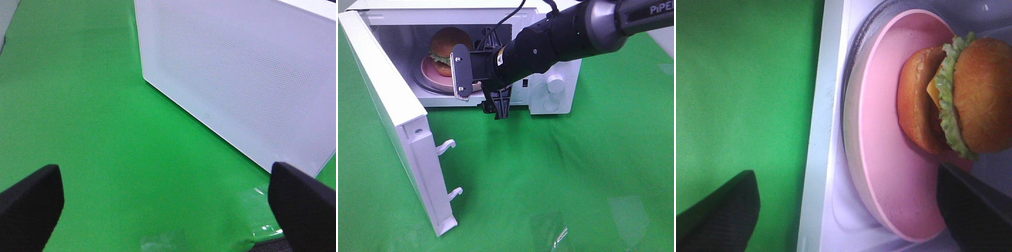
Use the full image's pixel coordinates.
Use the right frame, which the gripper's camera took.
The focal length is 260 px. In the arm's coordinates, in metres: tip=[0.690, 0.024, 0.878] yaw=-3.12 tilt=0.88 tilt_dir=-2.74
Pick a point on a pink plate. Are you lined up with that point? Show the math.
Pink plate: pixel (885, 158)
Where the gripper would land if lowered straight down: (736, 153)
Error right in the picture: about 0.118 m
Error up in the picture: about -0.016 m
Picture right, in the arm's axes = (cos(yaw), sin(yaw)) = (cos(-3.12), sin(-3.12)) = (-1.000, -0.022)
Picture up, in the arm's axes = (-sin(yaw), cos(yaw)) = (0.022, -1.000)
Move = error right * picture right + error up * picture up = 0.118 * (-1.000, -0.022) + (-0.016) * (0.022, -1.000) = (-0.118, 0.013) m
Target = tip + move = (0.690, 0.024) + (-0.118, 0.013) = (0.572, 0.037) m
Length of the move = sqrt((-0.118)^2 + 0.013^2) = 0.119 m
Lined up (within 0.02 m)? 0.119 >= 0.02, so no
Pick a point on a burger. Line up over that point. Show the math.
Burger: pixel (961, 96)
Where the gripper would land if lowered straight down: (736, 153)
Error right in the picture: about 0.128 m
Error up in the picture: about 0.041 m
Picture right, in the arm's axes = (cos(yaw), sin(yaw)) = (cos(-3.12), sin(-3.12)) = (-1.000, -0.022)
Picture up, in the arm's axes = (-sin(yaw), cos(yaw)) = (0.022, -1.000)
Move = error right * picture right + error up * picture up = 0.128 * (-1.000, -0.022) + 0.041 * (0.022, -1.000) = (-0.127, -0.044) m
Target = tip + move = (0.690, 0.024) + (-0.127, -0.044) = (0.563, -0.020) m
Length of the move = sqrt((-0.127)^2 + (-0.044)^2) = 0.134 m
Lined up before the move (within 0.02 m)? 0.134 >= 0.02, so no
